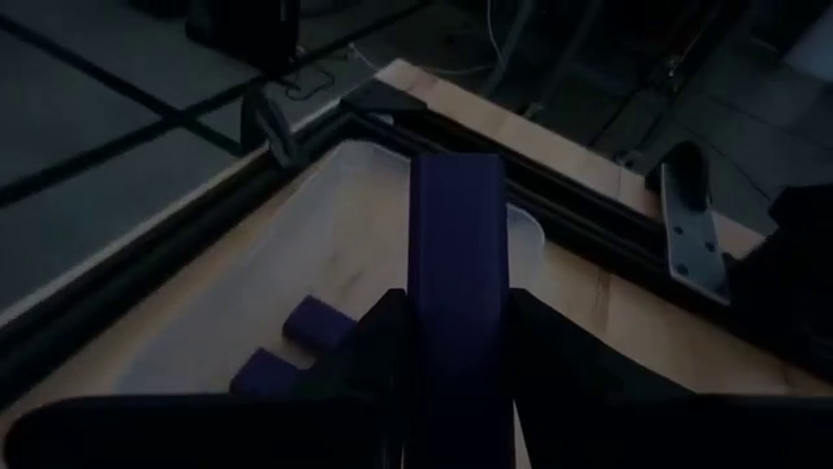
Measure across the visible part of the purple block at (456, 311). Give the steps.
True size ≈ 2.0 cm
Endpoints: (410, 311), (503, 311)
Size in pixels = 503 - 410 = 93 px
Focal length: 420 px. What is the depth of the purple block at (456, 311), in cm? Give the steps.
Depth = focal length × true size / size in pixels = 420 × 2.0 / 93 = 9.0 cm
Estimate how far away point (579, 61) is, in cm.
231.0
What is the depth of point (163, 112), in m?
1.57
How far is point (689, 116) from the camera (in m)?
2.97
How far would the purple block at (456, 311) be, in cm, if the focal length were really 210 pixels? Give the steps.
Depth = focal length × true size / size in pixels = 210 × 2.0 / 93 = 4.5 cm
